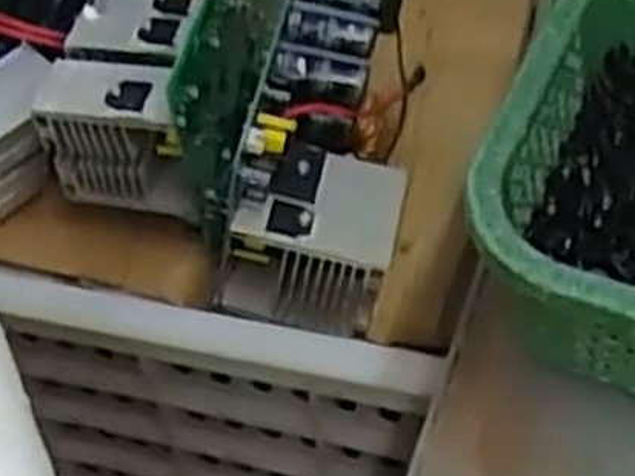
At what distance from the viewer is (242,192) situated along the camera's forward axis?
0.487 metres

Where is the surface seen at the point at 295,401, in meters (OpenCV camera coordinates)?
(-0.011, 0.080, 0.571)

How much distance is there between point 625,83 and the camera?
43.5cm

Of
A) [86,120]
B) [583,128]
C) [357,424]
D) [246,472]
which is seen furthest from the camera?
[246,472]

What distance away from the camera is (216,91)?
54.5cm

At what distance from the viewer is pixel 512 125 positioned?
36.7cm

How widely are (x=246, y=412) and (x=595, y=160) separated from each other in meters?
0.238

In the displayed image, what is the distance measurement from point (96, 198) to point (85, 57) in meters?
0.071

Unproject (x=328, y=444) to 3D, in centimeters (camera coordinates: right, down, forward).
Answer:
(0.5, 10.4, 59.0)

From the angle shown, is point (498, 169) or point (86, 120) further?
point (86, 120)

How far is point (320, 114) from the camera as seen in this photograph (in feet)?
1.719

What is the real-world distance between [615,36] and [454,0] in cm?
28.3

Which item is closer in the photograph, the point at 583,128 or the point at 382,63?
the point at 583,128

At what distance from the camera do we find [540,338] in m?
0.382

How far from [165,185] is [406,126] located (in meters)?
0.132

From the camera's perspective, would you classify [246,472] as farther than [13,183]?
Yes

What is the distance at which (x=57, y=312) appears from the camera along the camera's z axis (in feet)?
1.750

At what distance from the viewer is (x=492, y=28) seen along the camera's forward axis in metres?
0.686

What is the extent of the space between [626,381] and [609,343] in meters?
0.022

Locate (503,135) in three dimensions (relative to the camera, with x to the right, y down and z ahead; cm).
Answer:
(5.7, -3.2, 36.4)

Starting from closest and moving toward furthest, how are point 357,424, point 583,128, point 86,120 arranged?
point 583,128, point 86,120, point 357,424

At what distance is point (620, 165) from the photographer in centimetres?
42.0
